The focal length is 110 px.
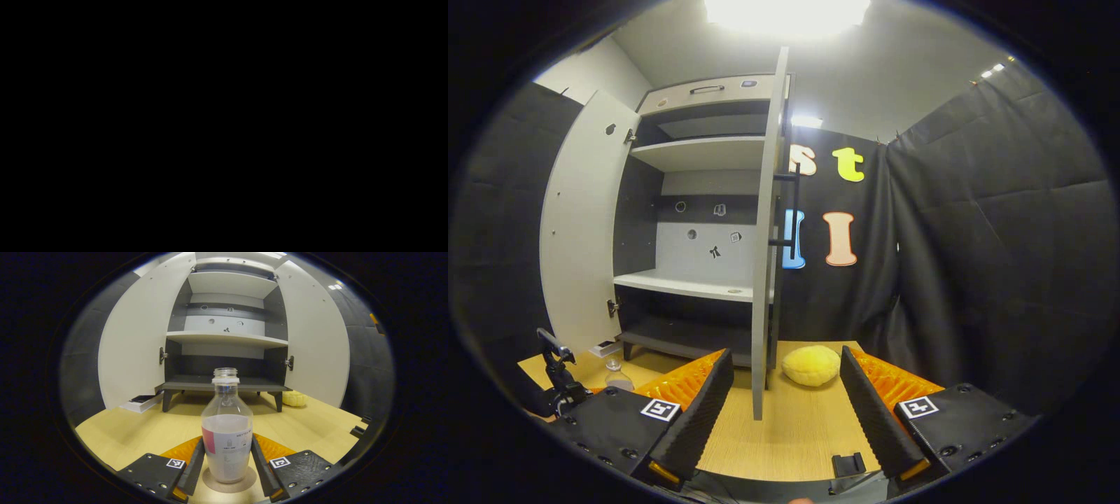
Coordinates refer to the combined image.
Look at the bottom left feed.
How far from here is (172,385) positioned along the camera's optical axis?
36.6 cm

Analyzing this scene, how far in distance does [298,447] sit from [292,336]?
0.456 m

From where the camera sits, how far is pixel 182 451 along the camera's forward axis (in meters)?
0.094

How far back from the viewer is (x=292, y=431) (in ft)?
1.010

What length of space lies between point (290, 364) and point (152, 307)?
1.703ft

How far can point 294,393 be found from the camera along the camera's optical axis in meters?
0.472

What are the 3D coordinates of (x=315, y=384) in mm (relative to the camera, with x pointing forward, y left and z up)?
(256, -275, -17)

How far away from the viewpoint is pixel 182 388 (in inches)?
14.40

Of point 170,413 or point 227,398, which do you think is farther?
point 170,413

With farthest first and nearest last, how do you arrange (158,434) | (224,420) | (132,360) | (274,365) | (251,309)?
1. (251,309)
2. (274,365)
3. (158,434)
4. (132,360)
5. (224,420)

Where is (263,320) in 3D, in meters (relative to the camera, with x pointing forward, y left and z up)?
(0.622, -0.264, 0.459)

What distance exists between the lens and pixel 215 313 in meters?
0.577

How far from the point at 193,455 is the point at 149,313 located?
359 mm

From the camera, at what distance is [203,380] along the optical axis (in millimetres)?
466

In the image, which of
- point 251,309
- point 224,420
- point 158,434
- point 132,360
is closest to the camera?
point 224,420

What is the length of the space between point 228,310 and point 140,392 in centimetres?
68.5

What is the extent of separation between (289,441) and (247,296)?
3.070ft

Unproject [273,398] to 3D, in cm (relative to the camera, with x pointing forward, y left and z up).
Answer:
(61.5, -29.5, -13.1)

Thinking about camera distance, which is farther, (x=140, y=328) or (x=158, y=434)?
(x=158, y=434)

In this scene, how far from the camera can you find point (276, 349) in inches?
19.13

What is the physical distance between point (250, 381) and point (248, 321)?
18.04 inches

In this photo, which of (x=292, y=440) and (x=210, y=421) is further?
(x=292, y=440)

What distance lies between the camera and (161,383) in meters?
0.354
